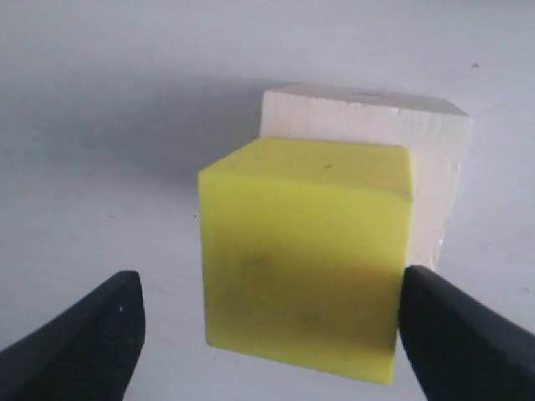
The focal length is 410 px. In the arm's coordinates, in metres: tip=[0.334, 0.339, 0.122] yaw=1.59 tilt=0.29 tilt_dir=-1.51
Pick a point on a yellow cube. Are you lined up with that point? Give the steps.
Yellow cube: at (306, 259)
Spot straight below the gripper: (276, 286)
Offset right in the picture ≈ 0.008 m
Offset up in the picture ≈ 0.012 m
Picture right, in the arm's axes = (cos(yaw), sin(yaw)) = (cos(1.59), sin(1.59)) = (-0.019, 1.000)
Picture up, in the arm's axes = (-sin(yaw), cos(yaw)) = (-1.000, -0.019)
Move = offset right × picture right + offset up × picture up = 0.008 × (-0.019, 1.000) + 0.012 × (-1.000, -0.019) = (-0.012, 0.008) m
Goal = tip + move = (0.334, 0.339) + (-0.012, 0.008) = (0.322, 0.347) m
Distance to move = √((-0.012)² + 0.008²) = 0.014 m
Lined up (within 0.02 m)? 0.014 < 0.02, so yes
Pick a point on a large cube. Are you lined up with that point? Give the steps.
Large cube: at (418, 158)
Spot straight below the gripper: (276, 286)
Offset right in the picture ≈ 0.040 m
Offset up in the picture ≈ 0.028 m
Picture right, in the arm's axes = (cos(yaw), sin(yaw)) = (cos(1.59), sin(1.59)) = (-0.019, 1.000)
Picture up, in the arm's axes = (-sin(yaw), cos(yaw)) = (-1.000, -0.019)
Move = offset right × picture right + offset up × picture up = 0.040 × (-0.019, 1.000) + 0.028 × (-1.000, -0.019) = (-0.029, 0.039) m
Goal = tip + move = (0.334, 0.339) + (-0.029, 0.039) = (0.305, 0.378) m
Distance to move = √((-0.029)² + 0.039²) = 0.049 m
Lined up (within 0.02 m)? 0.049 ≥ 0.02, so no
